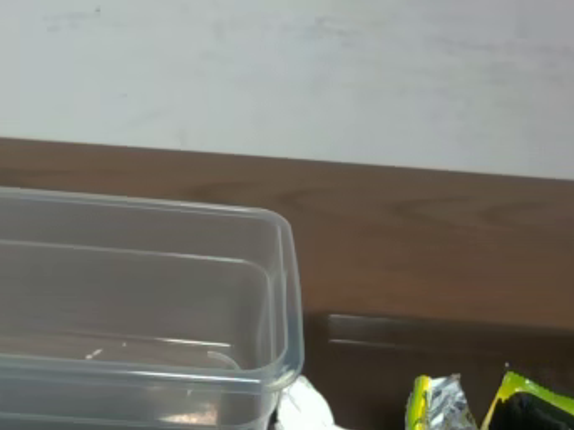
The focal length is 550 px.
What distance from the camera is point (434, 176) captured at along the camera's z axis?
2.041ft

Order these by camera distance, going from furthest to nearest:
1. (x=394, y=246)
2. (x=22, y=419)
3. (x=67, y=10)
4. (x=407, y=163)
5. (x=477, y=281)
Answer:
(x=407, y=163) → (x=67, y=10) → (x=394, y=246) → (x=477, y=281) → (x=22, y=419)

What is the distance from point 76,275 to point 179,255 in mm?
67

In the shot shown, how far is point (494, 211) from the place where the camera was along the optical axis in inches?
22.14

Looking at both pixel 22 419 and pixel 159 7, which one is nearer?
pixel 22 419

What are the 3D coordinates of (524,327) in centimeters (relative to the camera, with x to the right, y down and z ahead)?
(16.7, 8.0, 39.7)

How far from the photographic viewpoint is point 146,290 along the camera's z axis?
0.330 m

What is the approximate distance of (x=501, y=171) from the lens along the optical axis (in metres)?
0.642

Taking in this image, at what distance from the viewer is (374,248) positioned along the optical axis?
476 millimetres

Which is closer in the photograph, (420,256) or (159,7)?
(420,256)

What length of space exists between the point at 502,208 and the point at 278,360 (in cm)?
42.4

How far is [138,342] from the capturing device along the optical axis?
1.114ft

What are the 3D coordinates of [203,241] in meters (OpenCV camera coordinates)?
(-0.049, 0.016, 0.314)

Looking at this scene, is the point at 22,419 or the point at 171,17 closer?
the point at 22,419

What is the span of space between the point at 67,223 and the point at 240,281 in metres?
0.107

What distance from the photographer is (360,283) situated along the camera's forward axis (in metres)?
0.429

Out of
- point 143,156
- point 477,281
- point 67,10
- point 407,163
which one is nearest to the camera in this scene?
point 477,281

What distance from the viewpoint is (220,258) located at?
0.319 m

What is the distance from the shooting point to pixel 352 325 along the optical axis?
14.62 inches

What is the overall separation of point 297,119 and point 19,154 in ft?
0.987

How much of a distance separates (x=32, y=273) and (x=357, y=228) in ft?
0.938

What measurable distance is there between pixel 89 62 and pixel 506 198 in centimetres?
45.9

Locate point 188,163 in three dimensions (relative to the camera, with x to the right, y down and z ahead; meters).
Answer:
(-0.109, -0.056, 0.587)
